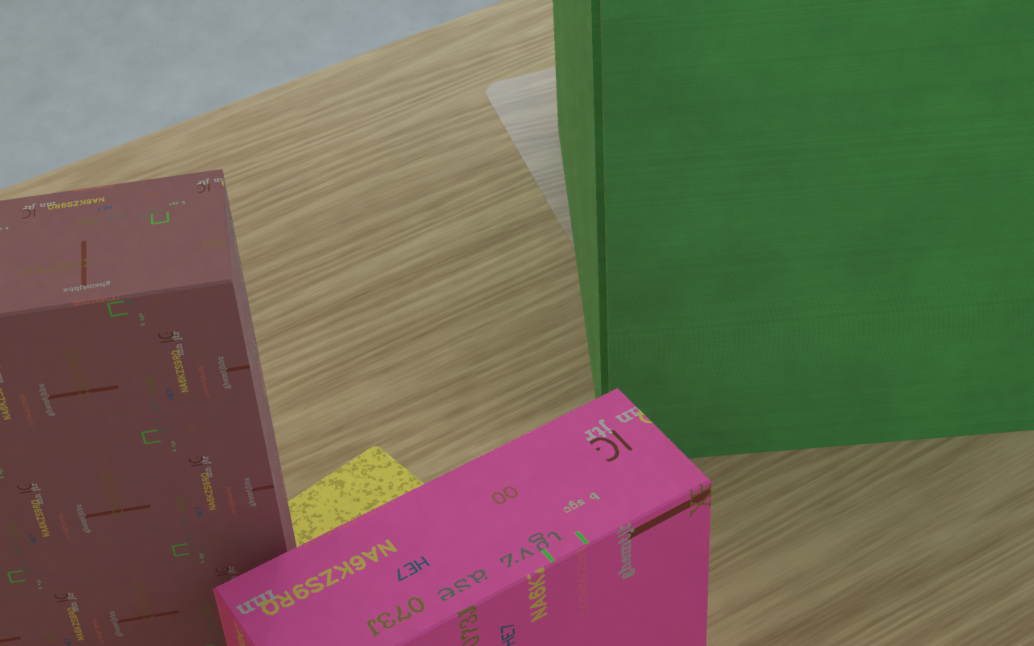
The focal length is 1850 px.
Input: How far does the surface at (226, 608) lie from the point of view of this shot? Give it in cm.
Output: 60.1
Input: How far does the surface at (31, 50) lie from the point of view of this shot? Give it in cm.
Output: 236.5
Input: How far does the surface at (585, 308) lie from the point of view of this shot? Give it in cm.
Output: 96.9
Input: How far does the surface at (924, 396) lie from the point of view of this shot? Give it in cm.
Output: 88.9
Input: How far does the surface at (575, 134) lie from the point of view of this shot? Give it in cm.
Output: 92.7
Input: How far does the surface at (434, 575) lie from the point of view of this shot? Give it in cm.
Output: 60.6
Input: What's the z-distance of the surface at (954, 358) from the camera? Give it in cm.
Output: 87.4
